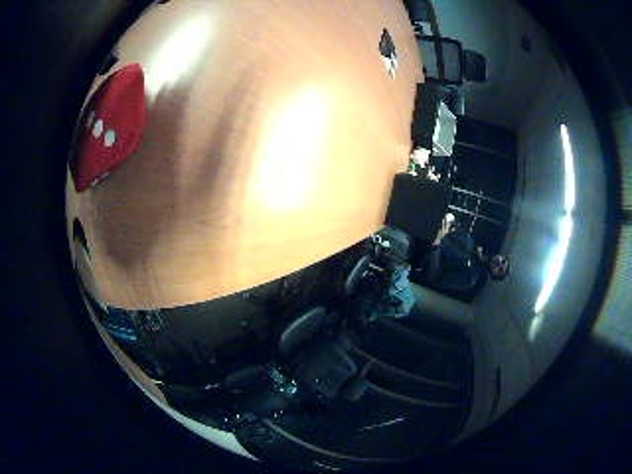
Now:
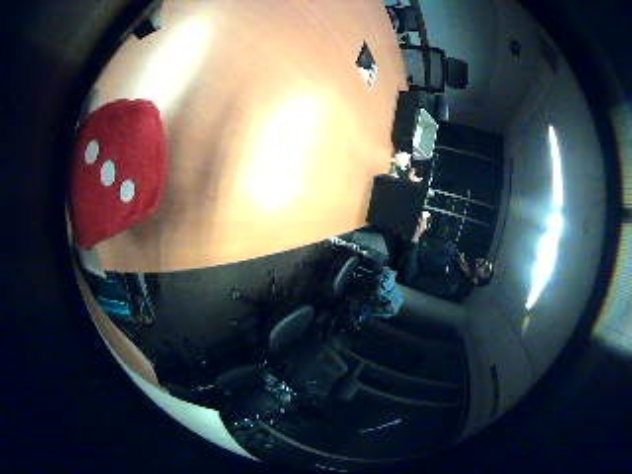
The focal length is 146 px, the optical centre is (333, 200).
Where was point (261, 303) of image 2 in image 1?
[272, 302]
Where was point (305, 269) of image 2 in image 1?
[318, 269]
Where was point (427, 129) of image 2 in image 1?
[447, 124]
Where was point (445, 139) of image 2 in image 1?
[461, 135]
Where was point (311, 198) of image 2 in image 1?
[330, 205]
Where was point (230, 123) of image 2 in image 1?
[226, 116]
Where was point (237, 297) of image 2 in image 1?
[248, 297]
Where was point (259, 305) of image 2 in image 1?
[270, 304]
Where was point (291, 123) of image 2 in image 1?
[307, 115]
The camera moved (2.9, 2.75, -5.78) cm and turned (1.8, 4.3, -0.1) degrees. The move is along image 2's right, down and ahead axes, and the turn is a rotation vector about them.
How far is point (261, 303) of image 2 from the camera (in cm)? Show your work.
Same point in image 1: (272, 302)
Lens distortion: too large to triangulate
Estimated depth ~ 127.8 cm
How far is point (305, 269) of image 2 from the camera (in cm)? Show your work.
Same point in image 1: (318, 269)
Lens distortion: small
With the camera's turn undone = (318, 269) rotated by (-1.8, -4.3, 0.1) degrees = (306, 275)
Disparity in y = 275 - 269 = 6 px, too small to triangulate
Estimated depth ~ 182.8 cm
